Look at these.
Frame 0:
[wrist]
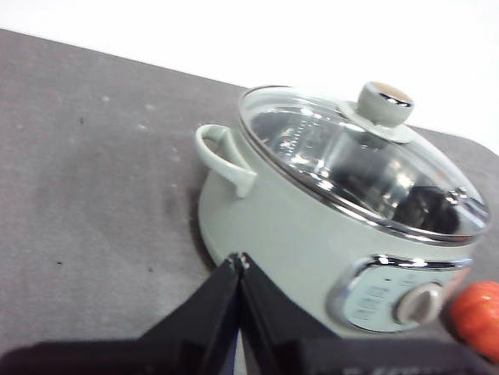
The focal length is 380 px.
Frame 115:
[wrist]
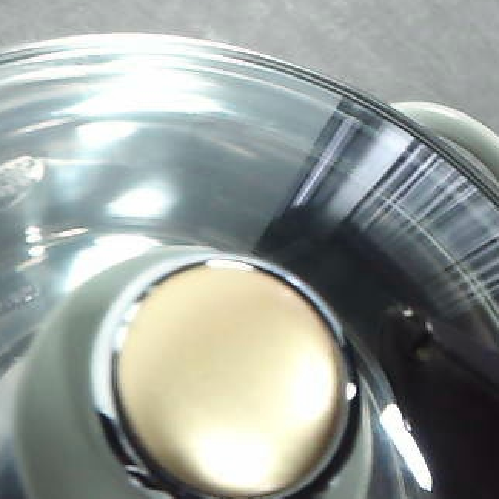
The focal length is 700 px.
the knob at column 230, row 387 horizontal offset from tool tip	1.4 centimeters to the right.
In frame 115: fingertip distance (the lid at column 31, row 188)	10.7 centimeters.
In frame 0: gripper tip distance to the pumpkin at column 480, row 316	36.0 centimeters.
